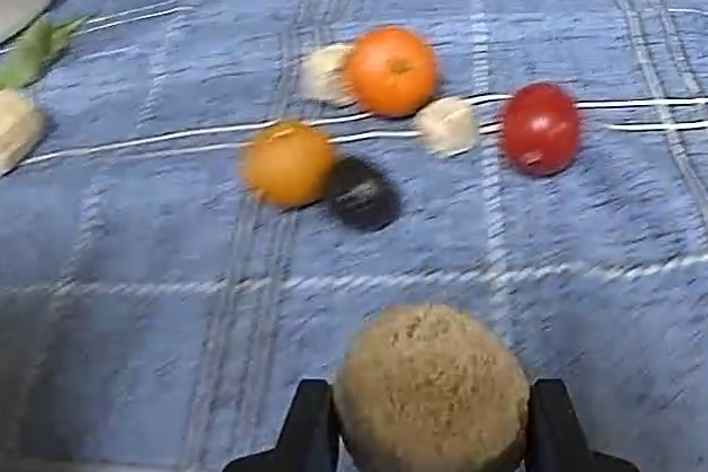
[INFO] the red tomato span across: 2.6 cm
